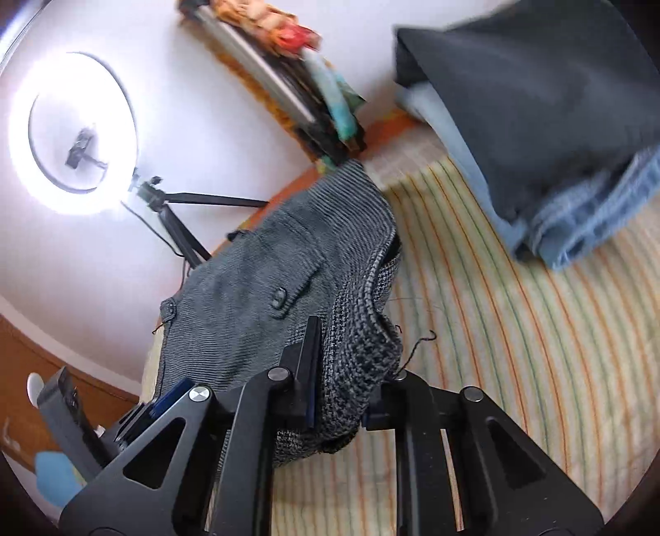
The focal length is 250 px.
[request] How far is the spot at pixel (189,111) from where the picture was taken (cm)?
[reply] 26.5
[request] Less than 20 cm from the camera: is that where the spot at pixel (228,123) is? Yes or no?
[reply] no
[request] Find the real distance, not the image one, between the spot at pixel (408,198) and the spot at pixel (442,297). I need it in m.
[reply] 0.088
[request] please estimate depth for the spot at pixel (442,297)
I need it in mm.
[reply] 133
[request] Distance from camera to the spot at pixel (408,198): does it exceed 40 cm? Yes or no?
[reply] no
